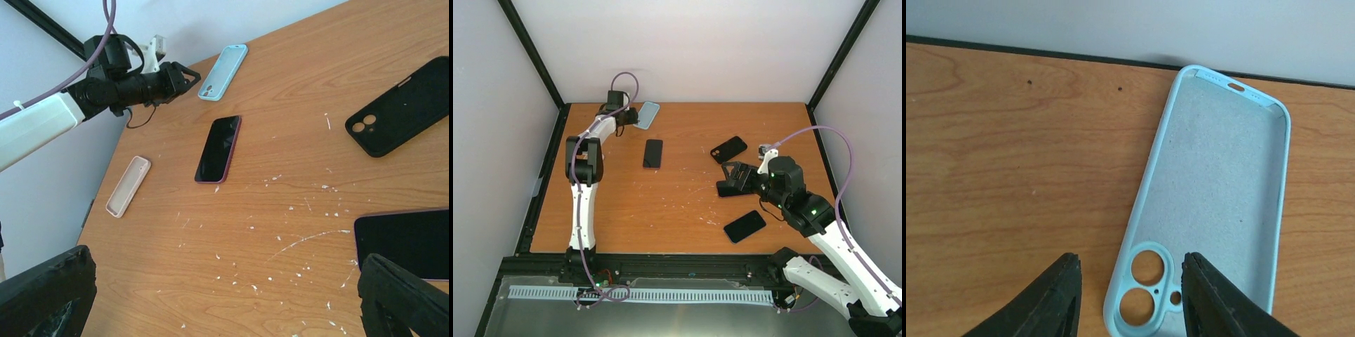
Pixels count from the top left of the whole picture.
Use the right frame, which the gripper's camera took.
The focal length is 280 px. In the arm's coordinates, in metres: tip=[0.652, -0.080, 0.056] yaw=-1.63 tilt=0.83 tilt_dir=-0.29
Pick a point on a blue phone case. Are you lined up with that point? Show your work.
Blue phone case: pixel (1218, 197)
Where the gripper would land if lowered vertically: (1115, 271)
Gap right in the picture ~ 0.055 m
Gap up in the picture ~ 0.037 m
Picture right, in the arm's axes = (cos(yaw), sin(yaw)) = (cos(-1.63), sin(-1.63)) = (-0.059, -0.998)
Picture up, in the arm's axes = (-sin(yaw), cos(yaw)) = (0.998, -0.059)
Move = gap right * picture right + gap up * picture up = 0.055 * (-0.059, -0.998) + 0.037 * (0.998, -0.059) = (0.034, -0.057) m
Target = tip + move = (0.652, -0.080) + (0.034, -0.057) = (0.686, -0.137) m
Distance to move = sqrt(0.034**2 + (-0.057)**2) = 0.066 m
Lined up (within 0.02 m)? 0.066 >= 0.02, so no
